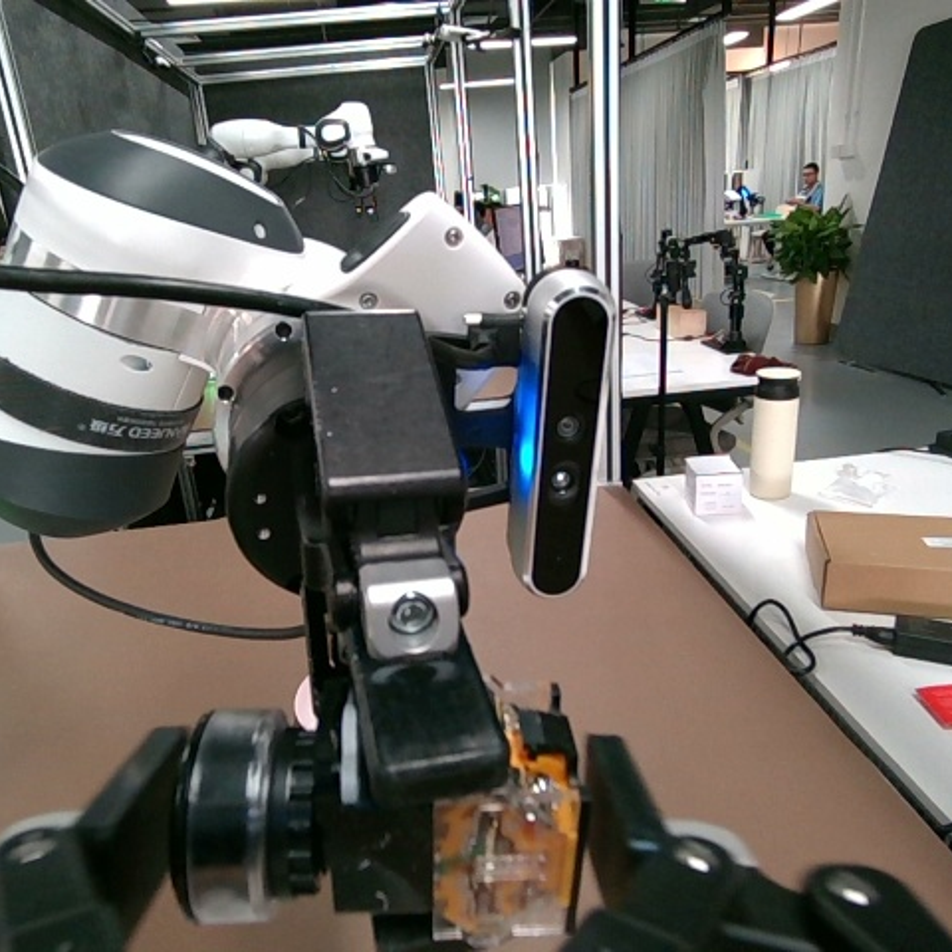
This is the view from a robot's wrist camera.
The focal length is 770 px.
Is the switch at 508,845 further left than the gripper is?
No

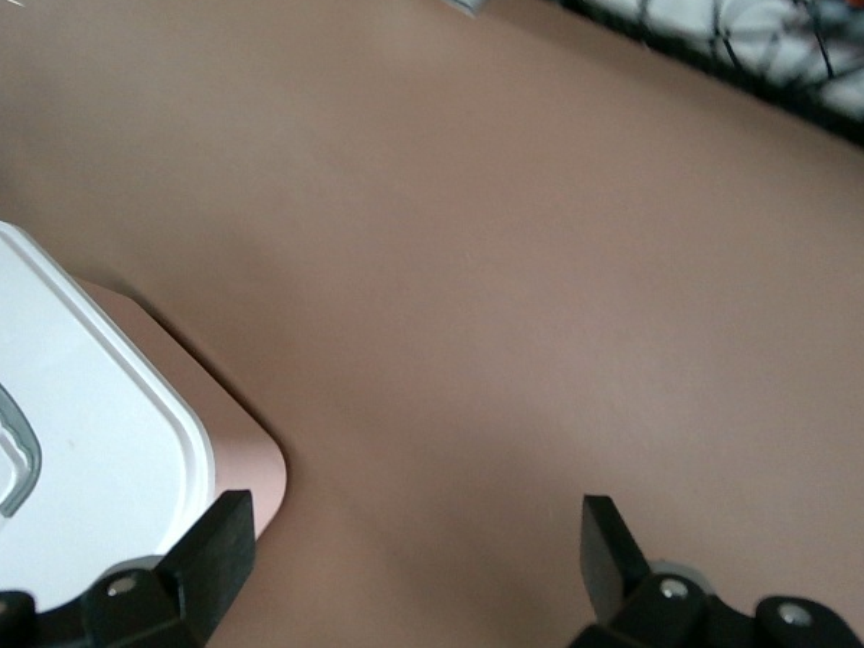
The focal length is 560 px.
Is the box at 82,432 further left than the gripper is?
Yes

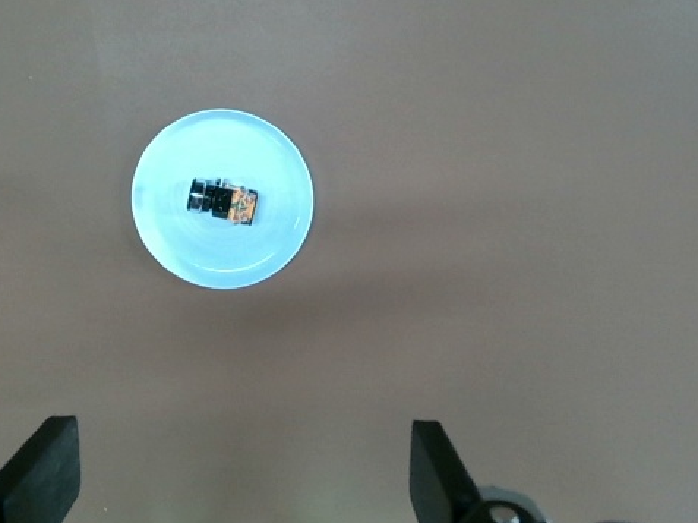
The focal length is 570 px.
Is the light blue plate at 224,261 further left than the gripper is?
Yes

